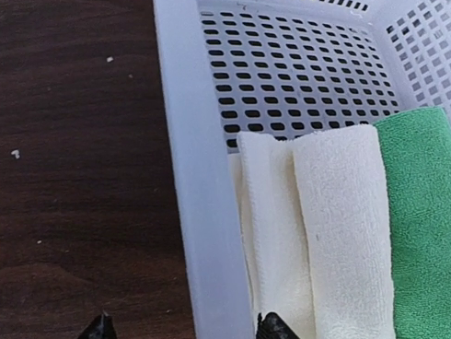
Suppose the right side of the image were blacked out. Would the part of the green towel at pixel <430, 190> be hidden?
yes
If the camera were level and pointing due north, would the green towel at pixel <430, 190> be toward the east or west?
east
